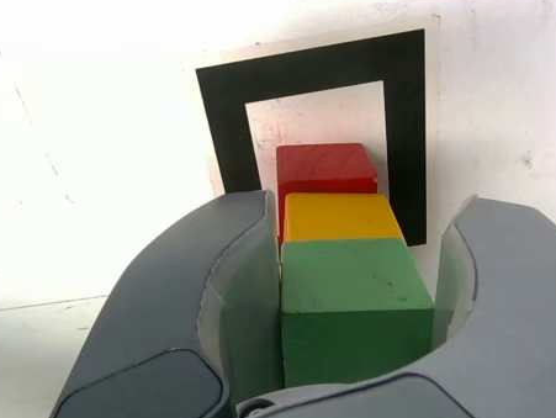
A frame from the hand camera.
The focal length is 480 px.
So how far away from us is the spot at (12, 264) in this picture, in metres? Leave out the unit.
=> 0.255
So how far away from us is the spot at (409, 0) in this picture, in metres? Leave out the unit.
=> 0.199
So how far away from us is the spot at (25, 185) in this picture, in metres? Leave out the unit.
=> 0.233
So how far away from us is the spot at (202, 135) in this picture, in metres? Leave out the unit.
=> 0.223
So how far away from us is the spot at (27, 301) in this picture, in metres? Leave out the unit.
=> 0.266
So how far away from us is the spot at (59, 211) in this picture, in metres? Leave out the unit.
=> 0.240
